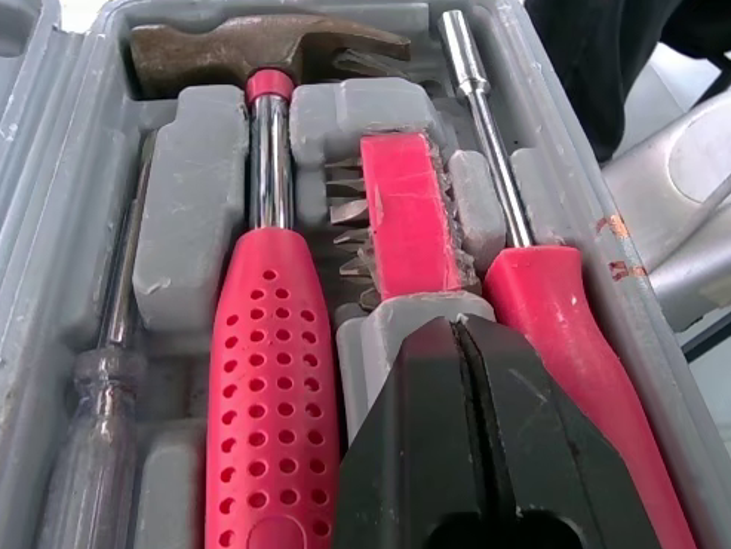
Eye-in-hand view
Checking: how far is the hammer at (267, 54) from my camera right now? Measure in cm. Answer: Depth: 14.9 cm.
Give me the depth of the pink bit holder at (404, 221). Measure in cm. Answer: 11.8 cm.
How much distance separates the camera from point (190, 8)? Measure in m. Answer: Its depth is about 0.162 m.
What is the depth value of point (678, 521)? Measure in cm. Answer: The depth is 8.3 cm.
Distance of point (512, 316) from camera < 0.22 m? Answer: Yep
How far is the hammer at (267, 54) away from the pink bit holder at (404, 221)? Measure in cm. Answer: 6.4 cm
